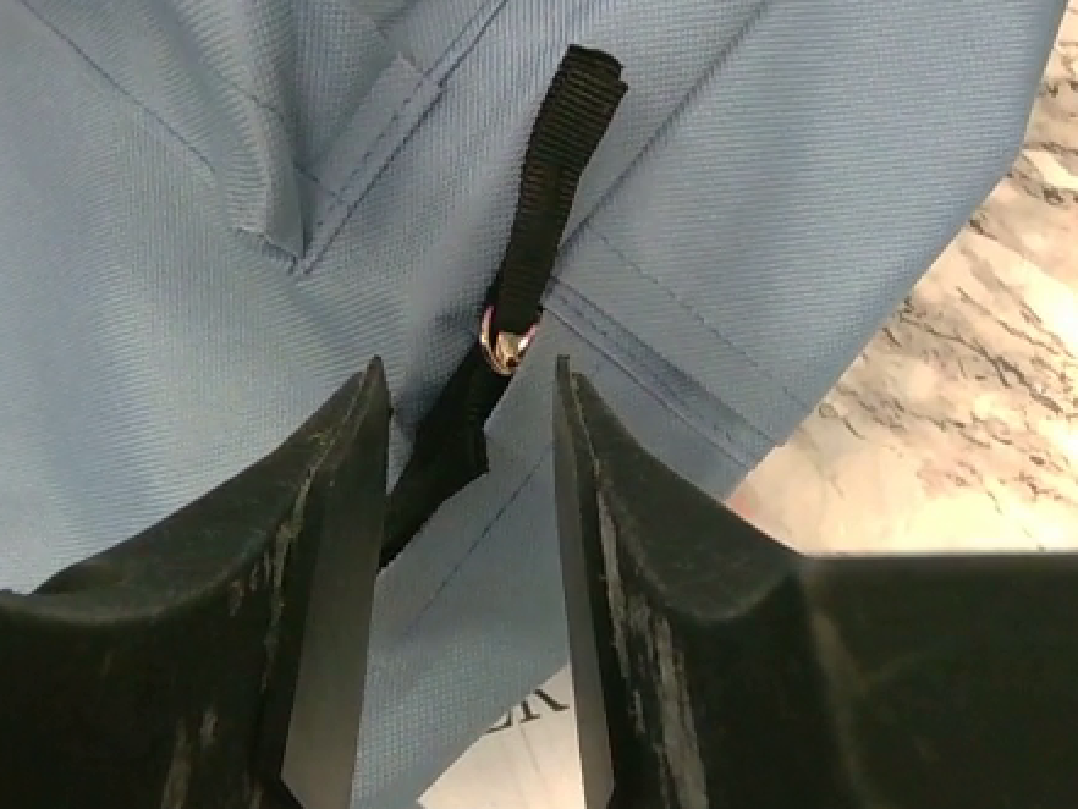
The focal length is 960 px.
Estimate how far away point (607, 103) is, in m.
0.15
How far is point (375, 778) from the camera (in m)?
0.17
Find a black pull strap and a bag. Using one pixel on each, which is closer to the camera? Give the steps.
Black pull strap: at (448, 458), depth ≈ 15.7 cm
Bag: at (101, 155), depth ≈ 19.6 cm
Depths: 15.7 < 19.6
Answer: black pull strap
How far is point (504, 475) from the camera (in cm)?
16.3
